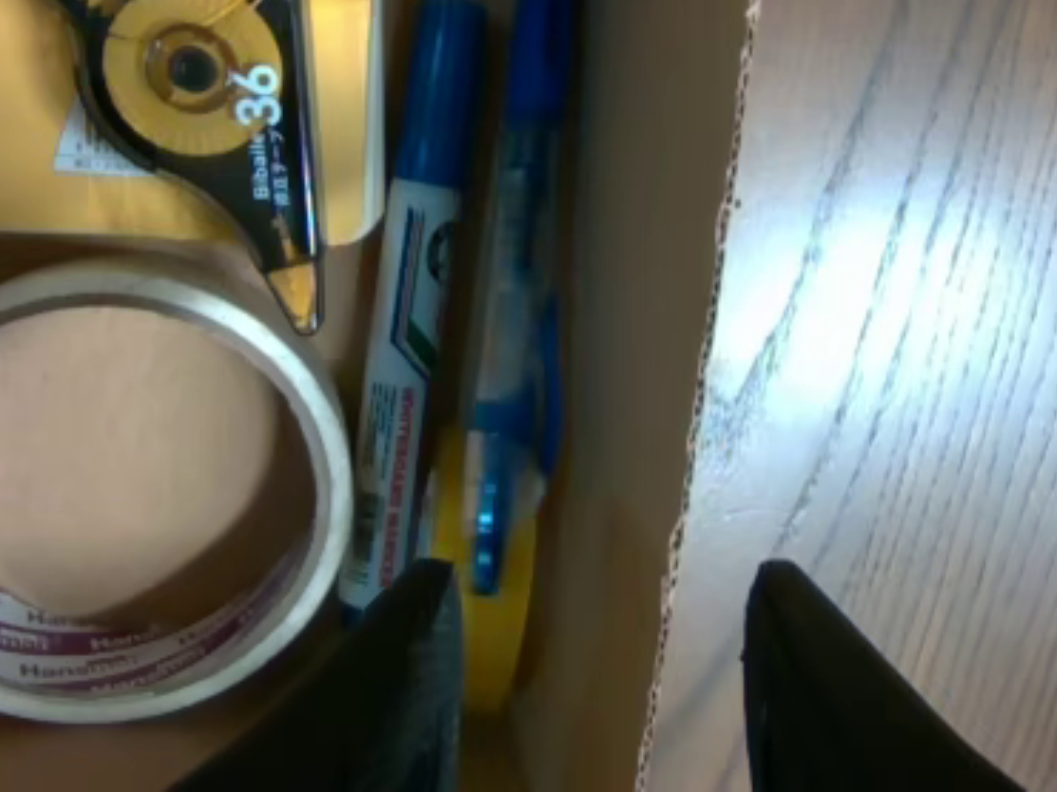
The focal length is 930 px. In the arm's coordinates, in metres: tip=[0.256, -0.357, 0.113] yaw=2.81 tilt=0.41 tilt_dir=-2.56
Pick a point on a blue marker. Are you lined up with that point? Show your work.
Blue marker: at (448, 61)
Spot straight below the gripper: (464, 374)
Error right in the image ≈ -0.002 m
Error up in the image ≈ 0.064 m
Image right, in the arm's axes = (cos(yaw), sin(yaw)) = (cos(2.81), sin(2.81)) = (-0.946, 0.326)
Image up, in the arm's axes = (-sin(yaw), cos(yaw)) = (-0.326, -0.946)
Move = error right × image right + error up × image up = -0.002 × (-0.946, 0.326) + 0.064 × (-0.326, -0.946) = (-0.019, -0.061) m
New position = tip + move = (0.256, -0.357) + (-0.019, -0.061) = (0.237, -0.418) m
Distance to move = √((-0.019)² + (-0.061)²) = 0.064 m
Lined up (within 0.02 m)? 0.064 ≥ 0.02, so no
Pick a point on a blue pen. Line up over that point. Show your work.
Blue pen: at (517, 411)
Spot straight below the gripper: (464, 374)
Error right in the image ≈ 0.010 m
Error up in the image ≈ -0.006 m
Image right, in the arm's axes = (cos(yaw), sin(yaw)) = (cos(2.81), sin(2.81)) = (-0.946, 0.326)
Image up, in the arm's axes = (-sin(yaw), cos(yaw)) = (-0.326, -0.946)
Move = error right × image right + error up × image up = 0.010 × (-0.946, 0.326) + (-0.006) × (-0.326, -0.946) = (-0.008, 0.009) m
New position = tip + move = (0.256, -0.357) + (-0.008, 0.009) = (0.248, -0.348) m
Distance to move = √((-0.008)² + 0.009²) = 0.012 m
Already lined up (within 0.02 m)? 0.012 < 0.02, so yes
